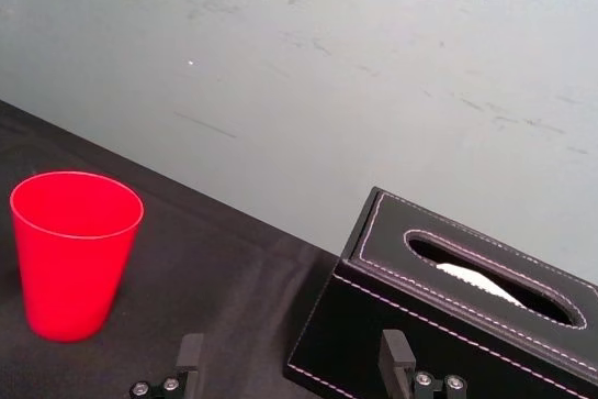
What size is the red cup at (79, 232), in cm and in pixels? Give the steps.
Real size: about 9.4 cm
Endpoints: (72, 172), (93, 333)
Apparent size = sqrt((93 - 72)^2 + (333 - 172)^2) = 162 px
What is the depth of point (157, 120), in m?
0.757
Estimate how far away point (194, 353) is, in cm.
16.3
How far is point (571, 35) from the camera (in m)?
0.535
